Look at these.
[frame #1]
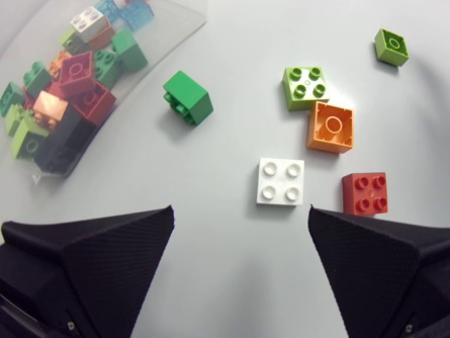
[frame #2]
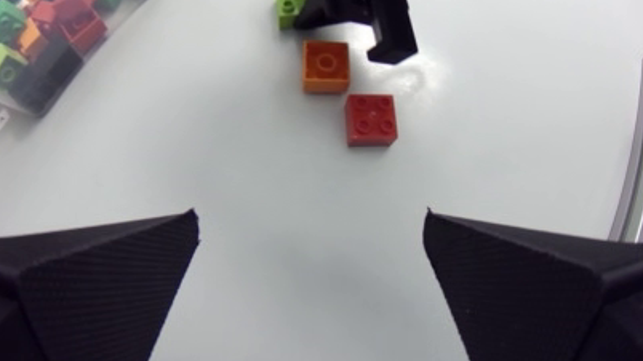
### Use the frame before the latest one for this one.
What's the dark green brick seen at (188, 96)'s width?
25 mm.

